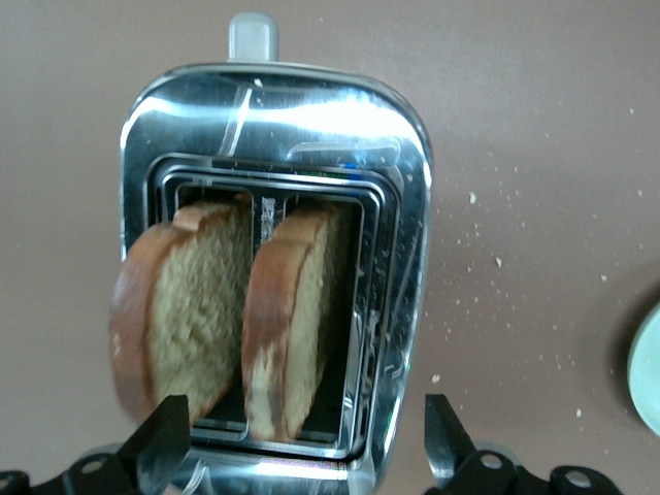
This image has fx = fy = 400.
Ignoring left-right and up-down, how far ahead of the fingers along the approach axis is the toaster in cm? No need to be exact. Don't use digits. Two centimetres
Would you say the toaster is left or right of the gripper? Left
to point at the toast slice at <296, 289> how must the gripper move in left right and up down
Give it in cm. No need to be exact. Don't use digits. Zero centimetres left / five centimetres up
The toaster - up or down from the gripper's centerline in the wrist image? Up
